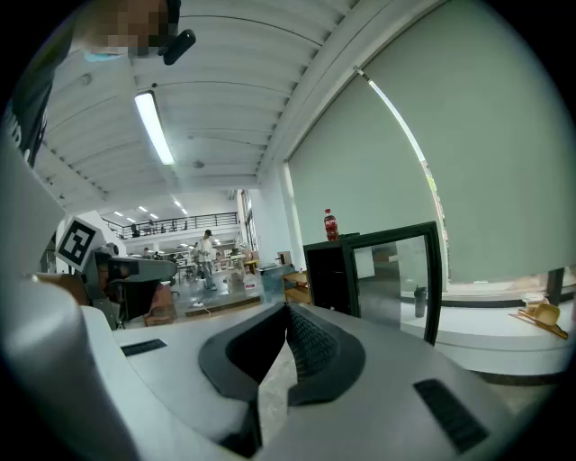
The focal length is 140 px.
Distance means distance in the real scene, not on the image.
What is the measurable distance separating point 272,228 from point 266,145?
5.386ft

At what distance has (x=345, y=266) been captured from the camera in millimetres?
457

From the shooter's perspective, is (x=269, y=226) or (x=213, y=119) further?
(x=269, y=226)

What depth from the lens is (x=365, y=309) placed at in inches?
17.59

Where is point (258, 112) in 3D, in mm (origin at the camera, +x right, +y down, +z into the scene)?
(-419, -1749, 1585)

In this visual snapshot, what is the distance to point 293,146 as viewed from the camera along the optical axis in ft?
6.591

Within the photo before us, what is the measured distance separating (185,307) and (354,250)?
3.174 metres

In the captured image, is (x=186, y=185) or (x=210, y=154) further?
(x=186, y=185)

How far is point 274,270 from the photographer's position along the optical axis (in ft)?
6.340

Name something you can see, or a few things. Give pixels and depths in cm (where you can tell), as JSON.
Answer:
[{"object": "bottle", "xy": [330, 224], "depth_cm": 65.8}, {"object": "fridge", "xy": [335, 275]}]

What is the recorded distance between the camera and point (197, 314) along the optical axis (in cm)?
207.6

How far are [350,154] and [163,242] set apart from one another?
605.9 centimetres

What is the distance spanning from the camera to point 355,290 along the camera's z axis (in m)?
0.443

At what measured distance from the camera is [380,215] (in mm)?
1039

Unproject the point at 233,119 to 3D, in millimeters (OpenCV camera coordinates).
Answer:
(-793, -1671, 1582)

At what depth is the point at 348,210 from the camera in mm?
1341

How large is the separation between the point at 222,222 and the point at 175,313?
126.94 inches

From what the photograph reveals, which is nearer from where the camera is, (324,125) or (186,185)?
(324,125)
